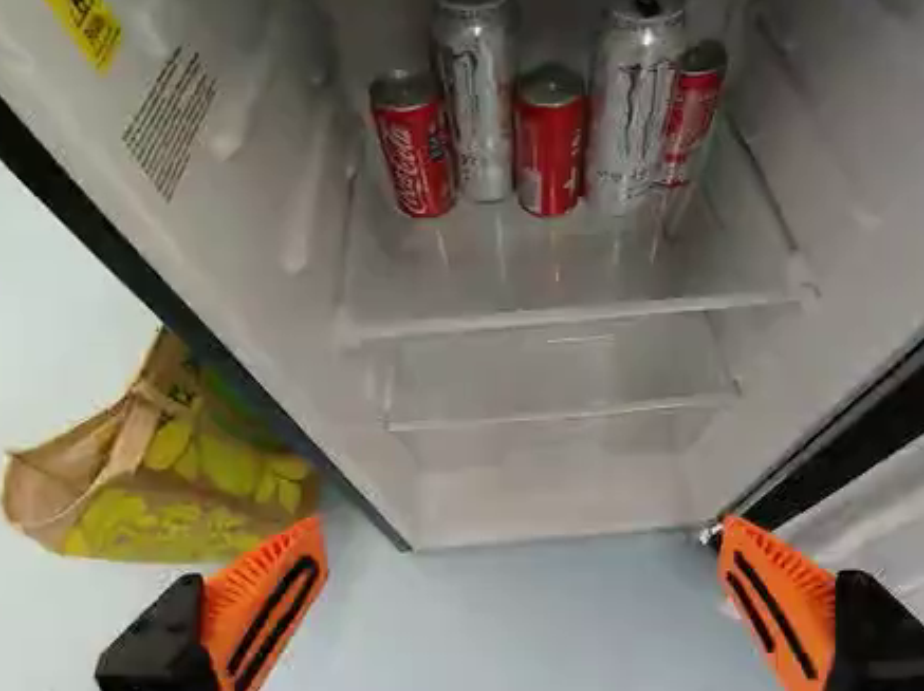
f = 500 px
Is the breadth of the cans smaller than 0.04 m?
Answer: No
How far is the shelf from where the picture was taken? In m, please. Round it.
Answer: 0.59 m
Compute the depth of the cans in camera coordinates. In m, please. Round it.
Answer: 0.41 m
Please give distance of the cans from the shelf. In m, please. Round it.
Answer: 0.19 m
